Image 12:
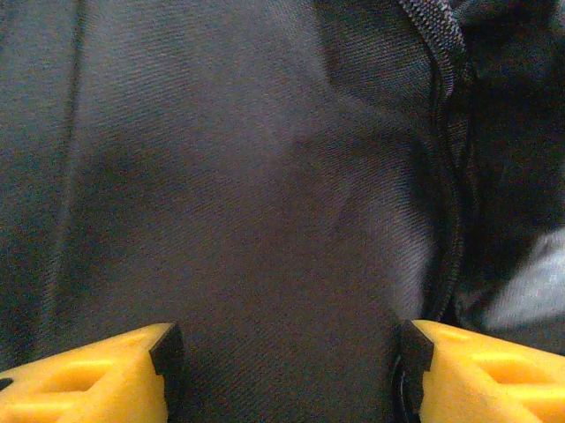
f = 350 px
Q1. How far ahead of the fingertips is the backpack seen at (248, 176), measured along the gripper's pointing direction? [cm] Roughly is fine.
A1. 3

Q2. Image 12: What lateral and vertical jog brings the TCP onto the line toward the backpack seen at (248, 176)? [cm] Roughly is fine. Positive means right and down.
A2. -1, -3

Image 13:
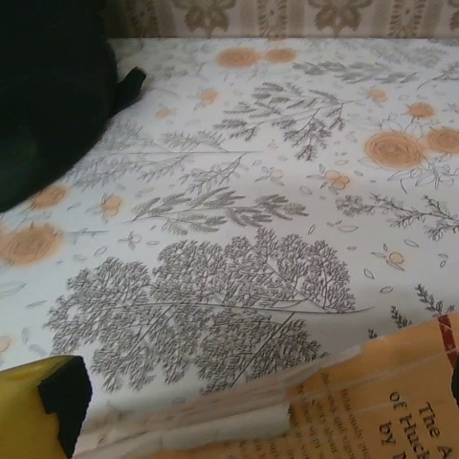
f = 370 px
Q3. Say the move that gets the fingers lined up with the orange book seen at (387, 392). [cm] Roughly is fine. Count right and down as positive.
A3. +4, +4

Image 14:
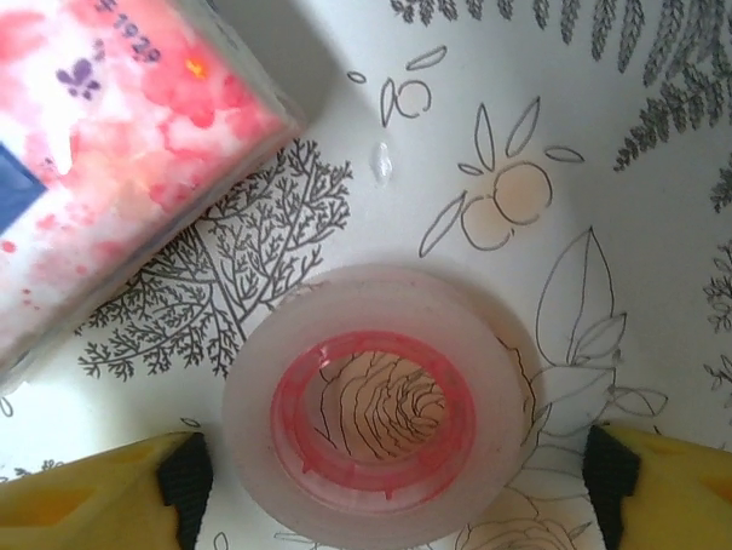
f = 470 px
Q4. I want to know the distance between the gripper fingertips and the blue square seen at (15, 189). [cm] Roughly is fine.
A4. 7

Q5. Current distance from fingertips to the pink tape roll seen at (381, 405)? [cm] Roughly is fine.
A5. 1

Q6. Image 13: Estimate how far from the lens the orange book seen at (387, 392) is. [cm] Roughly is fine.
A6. 13

